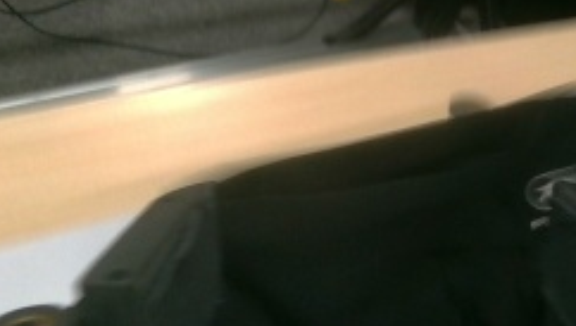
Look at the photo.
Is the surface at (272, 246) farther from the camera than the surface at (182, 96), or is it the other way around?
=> The surface at (182, 96).
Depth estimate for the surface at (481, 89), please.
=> About 44.5 centimetres.
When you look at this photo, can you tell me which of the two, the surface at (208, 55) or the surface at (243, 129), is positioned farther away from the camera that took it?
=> The surface at (208, 55).
